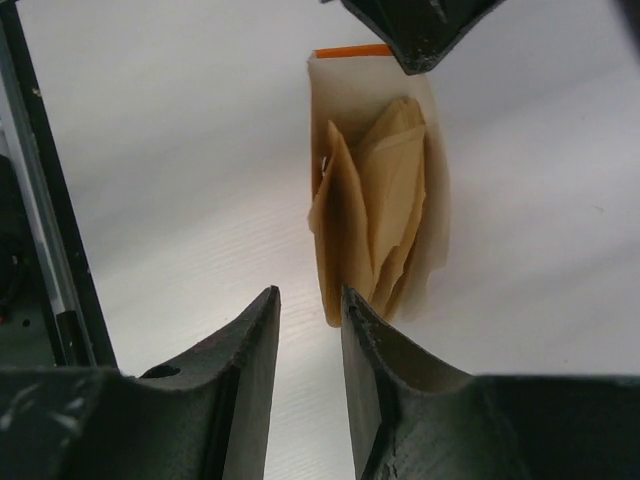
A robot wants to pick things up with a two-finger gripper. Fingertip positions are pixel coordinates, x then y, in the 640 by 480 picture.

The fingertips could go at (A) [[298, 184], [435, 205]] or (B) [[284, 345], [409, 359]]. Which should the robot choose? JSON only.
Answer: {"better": "A", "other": "misses"}

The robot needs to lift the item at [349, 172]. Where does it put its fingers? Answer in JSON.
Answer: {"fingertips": [[292, 209], [440, 211]]}

